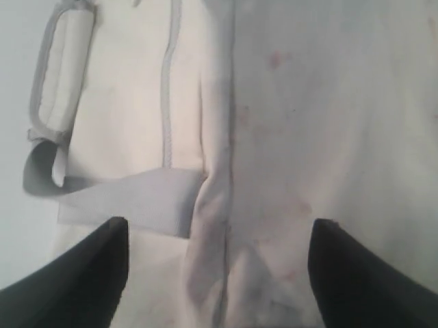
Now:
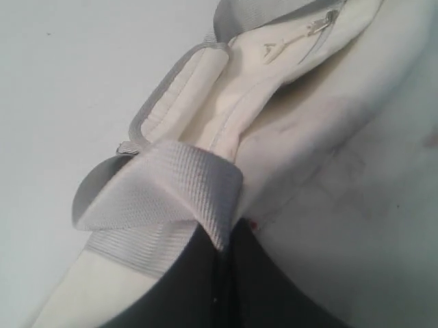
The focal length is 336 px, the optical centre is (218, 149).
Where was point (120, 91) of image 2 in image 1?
out of view
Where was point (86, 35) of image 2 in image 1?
out of view
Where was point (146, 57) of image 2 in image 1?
out of view
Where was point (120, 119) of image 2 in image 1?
out of view
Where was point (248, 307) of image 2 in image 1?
on the gripper
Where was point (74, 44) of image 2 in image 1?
out of view
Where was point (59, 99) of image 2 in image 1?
out of view
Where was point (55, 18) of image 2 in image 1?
out of view
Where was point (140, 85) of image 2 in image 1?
out of view
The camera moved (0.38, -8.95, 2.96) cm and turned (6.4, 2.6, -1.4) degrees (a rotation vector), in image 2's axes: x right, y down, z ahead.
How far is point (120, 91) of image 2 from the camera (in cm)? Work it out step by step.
Match in image 1: out of view, so can't triangulate
Depth by eye: about 32.6 cm
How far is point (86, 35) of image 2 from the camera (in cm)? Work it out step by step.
Match in image 1: out of view, so can't triangulate
Depth by eye: about 34.0 cm
